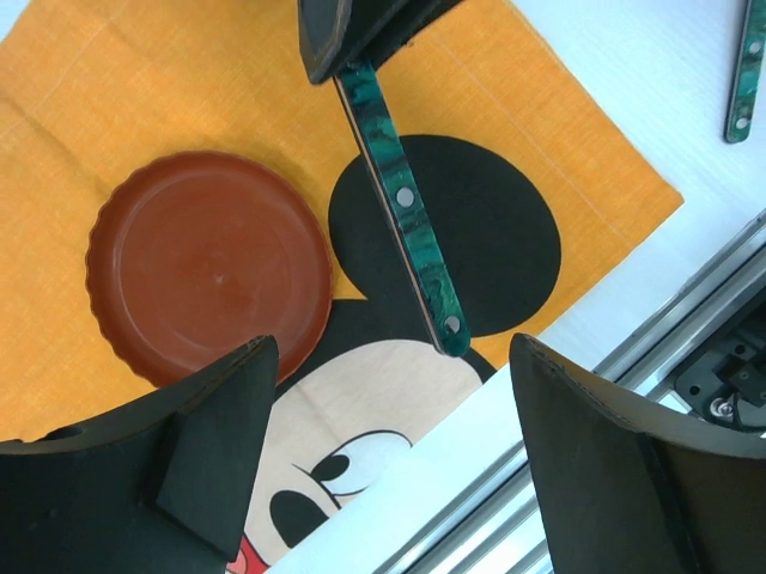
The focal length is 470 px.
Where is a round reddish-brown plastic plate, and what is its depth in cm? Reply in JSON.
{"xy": [208, 256], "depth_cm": 33.5}
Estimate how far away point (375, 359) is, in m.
0.336
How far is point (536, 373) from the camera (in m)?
0.122
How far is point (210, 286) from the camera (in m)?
0.337
